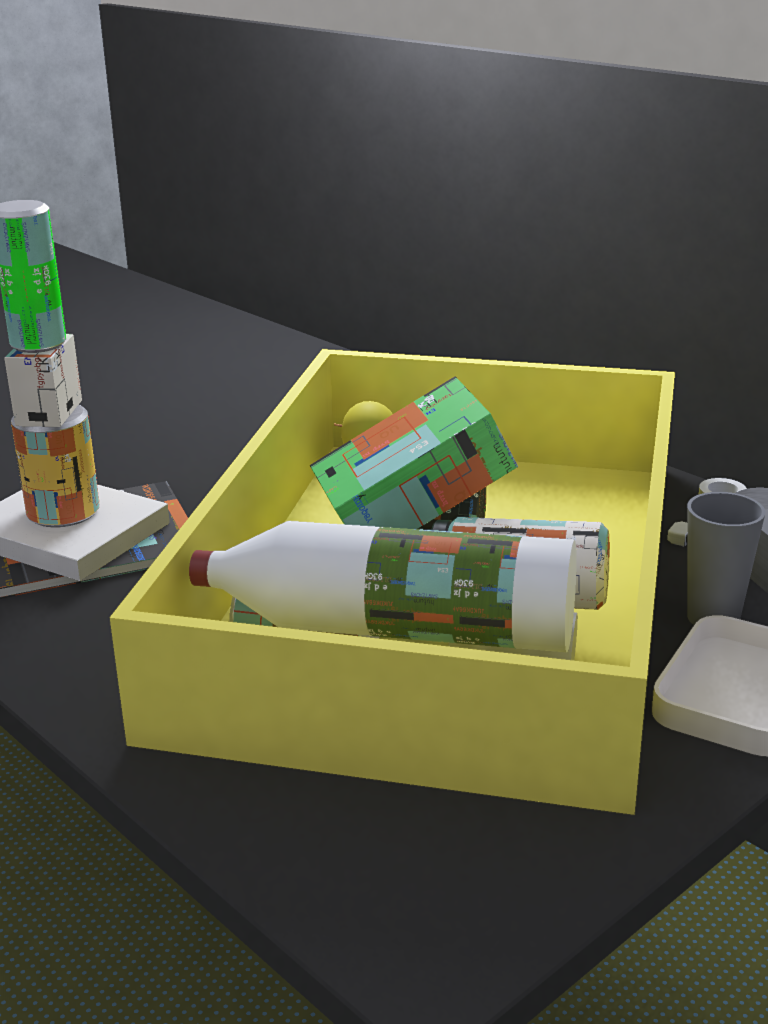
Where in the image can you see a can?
[30, 277]

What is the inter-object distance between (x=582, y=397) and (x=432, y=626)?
52.2cm

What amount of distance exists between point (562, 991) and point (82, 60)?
3.16 metres

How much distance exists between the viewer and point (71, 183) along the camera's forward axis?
139.43 inches

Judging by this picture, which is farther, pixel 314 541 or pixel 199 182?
pixel 199 182

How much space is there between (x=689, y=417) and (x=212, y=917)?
94.6cm

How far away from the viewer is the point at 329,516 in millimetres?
1374

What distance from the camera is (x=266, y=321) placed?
1.96 meters

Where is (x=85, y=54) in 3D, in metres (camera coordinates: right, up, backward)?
(-0.798, 1.223, -3.446)

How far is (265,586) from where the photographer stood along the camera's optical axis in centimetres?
101.8

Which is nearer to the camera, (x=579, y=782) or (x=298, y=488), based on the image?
(x=579, y=782)

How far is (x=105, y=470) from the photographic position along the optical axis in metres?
1.49

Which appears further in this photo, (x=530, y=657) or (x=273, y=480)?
(x=273, y=480)

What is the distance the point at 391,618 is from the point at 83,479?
430 millimetres

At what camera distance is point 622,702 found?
35.64 inches

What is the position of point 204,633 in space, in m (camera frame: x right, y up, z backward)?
(-0.134, -0.091, -0.962)

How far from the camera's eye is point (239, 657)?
3.166 feet

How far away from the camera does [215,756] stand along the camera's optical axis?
1014mm
